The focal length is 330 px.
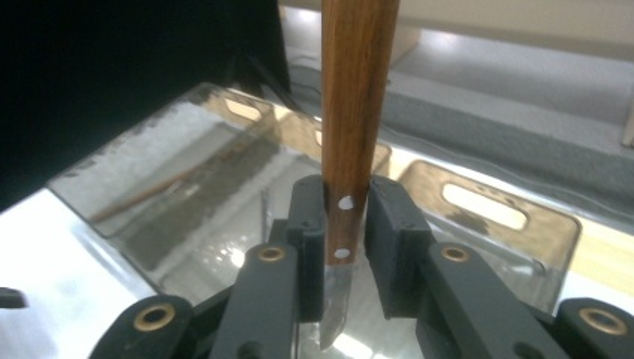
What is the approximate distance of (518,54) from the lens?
1.98 meters

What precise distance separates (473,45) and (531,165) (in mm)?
1127

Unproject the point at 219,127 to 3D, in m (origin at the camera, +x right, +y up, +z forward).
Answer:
(-0.169, 0.090, 0.566)

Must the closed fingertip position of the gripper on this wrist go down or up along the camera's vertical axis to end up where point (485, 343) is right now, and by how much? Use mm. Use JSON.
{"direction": "down", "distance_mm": 17}

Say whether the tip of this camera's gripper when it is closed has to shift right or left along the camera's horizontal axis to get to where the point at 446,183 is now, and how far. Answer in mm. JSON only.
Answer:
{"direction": "right", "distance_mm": 128}

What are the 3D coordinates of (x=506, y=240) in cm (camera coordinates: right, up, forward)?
(20.0, -6.4, 34.0)

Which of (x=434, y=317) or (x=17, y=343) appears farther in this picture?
(x=17, y=343)

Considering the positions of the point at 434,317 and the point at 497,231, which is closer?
the point at 434,317

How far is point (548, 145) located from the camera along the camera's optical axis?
1.43 meters

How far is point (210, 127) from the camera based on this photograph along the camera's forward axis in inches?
22.18

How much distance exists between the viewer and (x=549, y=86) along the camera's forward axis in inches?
67.78

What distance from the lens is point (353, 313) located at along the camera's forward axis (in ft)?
1.03

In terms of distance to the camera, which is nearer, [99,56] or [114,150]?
[114,150]

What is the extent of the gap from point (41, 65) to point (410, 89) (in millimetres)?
1636

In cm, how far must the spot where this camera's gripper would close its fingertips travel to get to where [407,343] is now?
23.9

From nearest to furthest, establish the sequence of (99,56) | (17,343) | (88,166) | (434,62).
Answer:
(17,343)
(88,166)
(99,56)
(434,62)

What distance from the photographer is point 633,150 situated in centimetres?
135.4

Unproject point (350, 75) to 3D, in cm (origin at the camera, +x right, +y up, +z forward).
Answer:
(0.7, 2.3, 7.1)

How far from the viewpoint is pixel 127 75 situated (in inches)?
37.20

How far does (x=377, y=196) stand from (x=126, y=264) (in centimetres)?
40.1

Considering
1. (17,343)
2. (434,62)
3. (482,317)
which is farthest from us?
(434,62)

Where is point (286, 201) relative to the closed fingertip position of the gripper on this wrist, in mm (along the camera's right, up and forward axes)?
(-48, -22, 316)

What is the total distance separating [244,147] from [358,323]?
245 mm

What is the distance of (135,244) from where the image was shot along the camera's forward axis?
1.068ft

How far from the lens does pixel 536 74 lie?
5.957 ft

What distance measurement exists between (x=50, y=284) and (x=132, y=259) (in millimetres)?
151

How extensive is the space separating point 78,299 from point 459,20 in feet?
5.49
